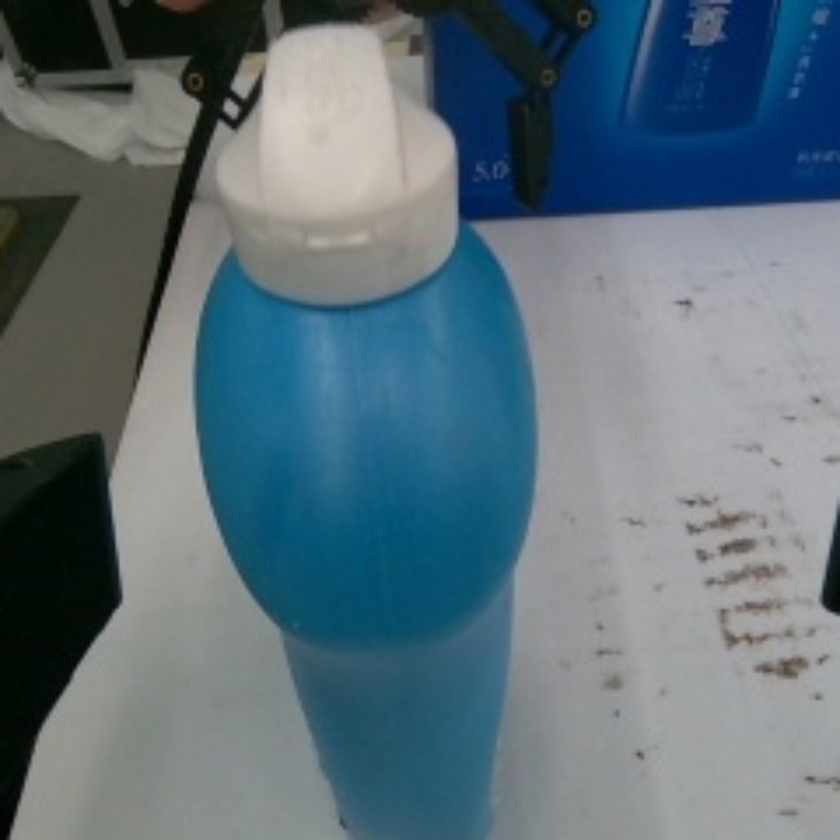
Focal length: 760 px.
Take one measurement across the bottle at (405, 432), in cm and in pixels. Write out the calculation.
Actual span ≈ 4.8 cm
Endpoints: (197, 432), (533, 432)
Span in pixels = 533 − 197 = 336 px
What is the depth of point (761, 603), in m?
0.26
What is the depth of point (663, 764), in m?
0.22
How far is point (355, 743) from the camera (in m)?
0.14
